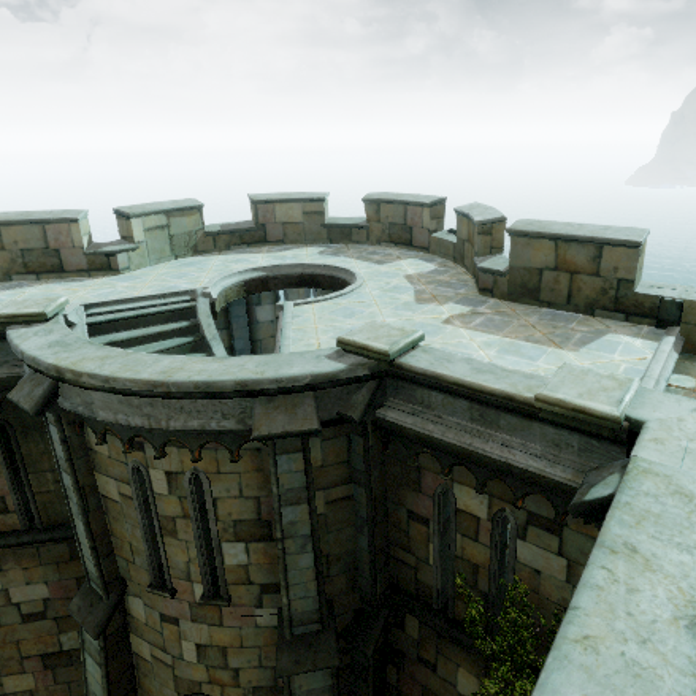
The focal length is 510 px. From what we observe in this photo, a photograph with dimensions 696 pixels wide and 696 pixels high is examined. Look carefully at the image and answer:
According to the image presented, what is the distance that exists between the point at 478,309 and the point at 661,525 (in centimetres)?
595

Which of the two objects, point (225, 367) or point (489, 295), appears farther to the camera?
point (489, 295)

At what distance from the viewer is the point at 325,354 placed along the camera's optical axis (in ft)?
25.0

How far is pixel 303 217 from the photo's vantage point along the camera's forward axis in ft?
50.9

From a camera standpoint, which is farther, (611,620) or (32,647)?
(32,647)

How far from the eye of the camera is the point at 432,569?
336 inches

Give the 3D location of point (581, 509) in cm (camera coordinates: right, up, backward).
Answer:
(238, -162, -506)

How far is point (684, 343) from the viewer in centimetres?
795

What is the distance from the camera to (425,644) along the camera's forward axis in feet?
30.0

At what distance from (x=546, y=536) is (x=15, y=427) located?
9785 millimetres

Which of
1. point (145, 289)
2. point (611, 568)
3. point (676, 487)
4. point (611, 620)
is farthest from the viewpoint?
point (145, 289)

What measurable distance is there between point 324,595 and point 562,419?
5124 millimetres

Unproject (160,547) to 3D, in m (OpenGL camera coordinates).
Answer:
(-2.98, -3.20, -8.97)

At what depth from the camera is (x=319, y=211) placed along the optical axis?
15.4 meters

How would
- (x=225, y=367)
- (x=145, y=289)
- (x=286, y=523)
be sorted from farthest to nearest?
1. (x=145, y=289)
2. (x=286, y=523)
3. (x=225, y=367)

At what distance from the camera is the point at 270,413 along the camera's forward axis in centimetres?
715

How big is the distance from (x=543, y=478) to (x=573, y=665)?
3.35 m

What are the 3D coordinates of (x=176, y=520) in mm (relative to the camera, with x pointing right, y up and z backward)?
(-2642, -2685, -8641)

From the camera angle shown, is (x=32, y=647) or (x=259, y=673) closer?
(x=259, y=673)

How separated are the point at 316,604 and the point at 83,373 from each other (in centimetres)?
511

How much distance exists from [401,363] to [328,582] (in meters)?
4.30

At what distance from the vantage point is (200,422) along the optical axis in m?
7.44

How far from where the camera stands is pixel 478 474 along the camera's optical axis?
7.15 metres
